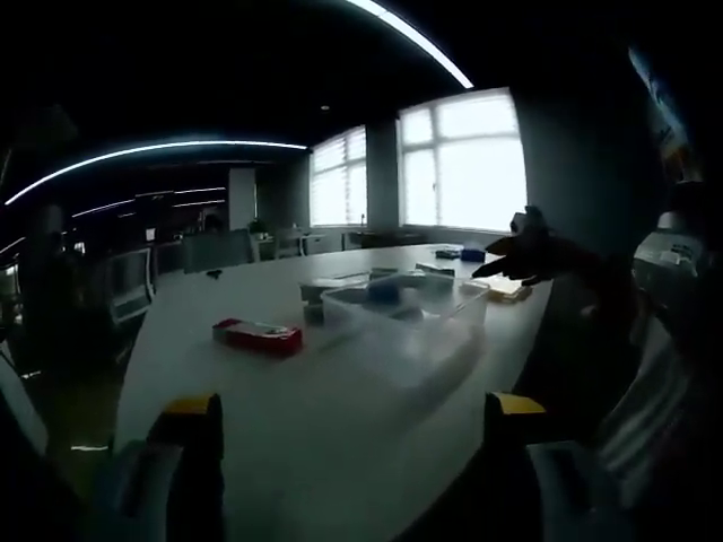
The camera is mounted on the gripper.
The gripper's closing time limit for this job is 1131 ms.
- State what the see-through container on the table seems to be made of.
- It seems to be made of clear plastic.
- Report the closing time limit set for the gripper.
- 1131 ms
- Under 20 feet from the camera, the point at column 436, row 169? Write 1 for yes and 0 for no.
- 1
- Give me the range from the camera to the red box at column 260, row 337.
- 1.0 feet
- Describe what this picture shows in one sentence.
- A dim, wide-angle view of an office shows a long white table holding a clear bin and several small packages, with gripper jaws in the foreground and a person's arm reaching in from the right.
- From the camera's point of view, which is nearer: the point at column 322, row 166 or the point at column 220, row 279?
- the point at column 220, row 279
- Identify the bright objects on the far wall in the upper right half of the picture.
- They are windows with daylight coming through them.
